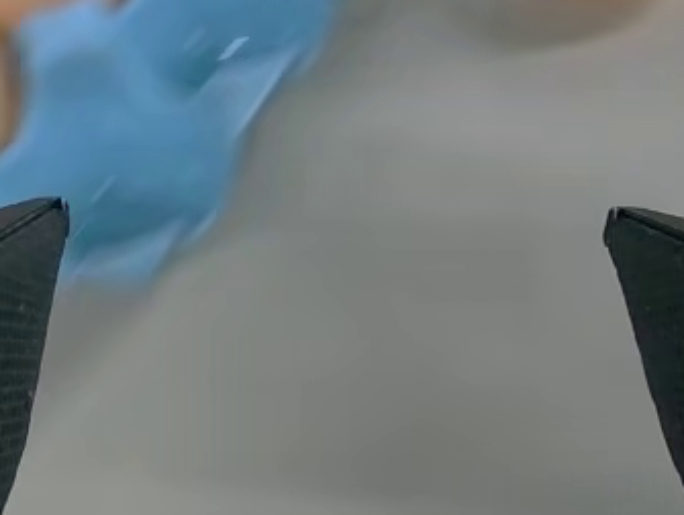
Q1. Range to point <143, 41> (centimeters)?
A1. About 16.4 cm.

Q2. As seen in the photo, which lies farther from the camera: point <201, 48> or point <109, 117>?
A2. It's point <201, 48>.

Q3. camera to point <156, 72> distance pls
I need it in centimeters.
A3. Looks like 16.4 cm.

